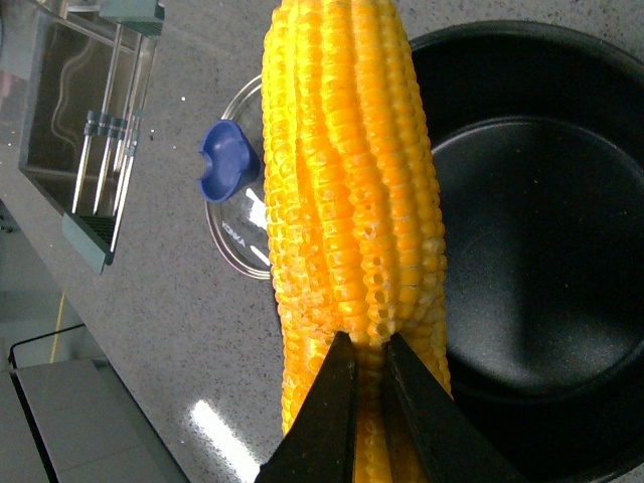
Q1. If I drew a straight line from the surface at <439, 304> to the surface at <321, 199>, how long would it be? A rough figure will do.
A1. Around 4 centimeters

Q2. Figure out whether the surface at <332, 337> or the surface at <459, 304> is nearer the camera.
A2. The surface at <332, 337>

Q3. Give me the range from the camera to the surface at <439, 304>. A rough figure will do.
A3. Around 10 centimeters

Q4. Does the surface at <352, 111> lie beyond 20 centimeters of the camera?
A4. Nope

